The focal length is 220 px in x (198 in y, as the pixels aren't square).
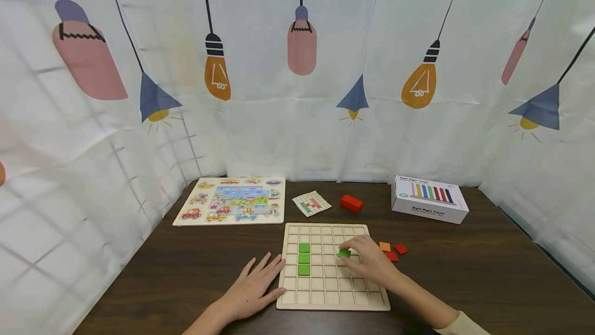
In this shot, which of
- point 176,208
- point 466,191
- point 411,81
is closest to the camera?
point 411,81

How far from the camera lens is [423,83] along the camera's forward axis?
556 millimetres

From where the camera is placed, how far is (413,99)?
0.58m

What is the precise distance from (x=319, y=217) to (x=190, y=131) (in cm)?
48.9

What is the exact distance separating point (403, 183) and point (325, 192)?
249mm

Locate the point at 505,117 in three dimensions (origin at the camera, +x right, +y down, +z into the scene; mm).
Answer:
(586, -165, 634)

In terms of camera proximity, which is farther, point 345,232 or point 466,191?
point 466,191

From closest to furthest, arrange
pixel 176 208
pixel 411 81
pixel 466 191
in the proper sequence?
1. pixel 411 81
2. pixel 176 208
3. pixel 466 191

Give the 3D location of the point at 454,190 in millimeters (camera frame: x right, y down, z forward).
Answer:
(448, 77, 652)

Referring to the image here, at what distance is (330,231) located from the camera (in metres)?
0.58

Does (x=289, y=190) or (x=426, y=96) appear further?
(x=289, y=190)

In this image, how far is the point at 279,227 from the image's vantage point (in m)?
0.58

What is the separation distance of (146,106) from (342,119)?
0.51m

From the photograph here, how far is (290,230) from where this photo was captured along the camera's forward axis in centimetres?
57.7

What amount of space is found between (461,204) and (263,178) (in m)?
0.61

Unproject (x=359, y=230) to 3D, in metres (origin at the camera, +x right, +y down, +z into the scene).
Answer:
(0.144, 0.189, 0.584)

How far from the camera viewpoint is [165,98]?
22.54 inches

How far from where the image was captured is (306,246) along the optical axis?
0.54 metres

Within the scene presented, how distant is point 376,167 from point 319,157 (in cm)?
21.5

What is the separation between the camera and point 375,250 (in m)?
0.44

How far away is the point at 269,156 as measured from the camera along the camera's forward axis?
0.72 metres

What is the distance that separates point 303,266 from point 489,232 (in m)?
0.52

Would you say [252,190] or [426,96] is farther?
[252,190]
